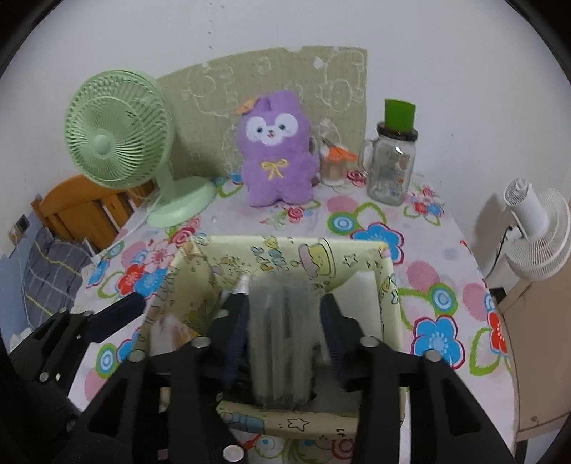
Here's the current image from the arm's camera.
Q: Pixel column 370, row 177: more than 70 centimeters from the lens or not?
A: nope
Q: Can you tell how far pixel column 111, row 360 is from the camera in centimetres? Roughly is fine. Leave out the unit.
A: 20
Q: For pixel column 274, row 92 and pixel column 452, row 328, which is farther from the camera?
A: pixel column 274, row 92
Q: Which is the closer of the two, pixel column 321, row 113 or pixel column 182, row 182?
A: pixel column 321, row 113
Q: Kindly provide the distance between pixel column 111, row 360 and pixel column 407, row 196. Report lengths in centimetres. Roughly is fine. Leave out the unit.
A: 57
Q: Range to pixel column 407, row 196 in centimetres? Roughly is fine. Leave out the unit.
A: 38
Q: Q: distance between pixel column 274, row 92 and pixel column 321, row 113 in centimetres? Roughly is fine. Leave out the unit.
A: 10
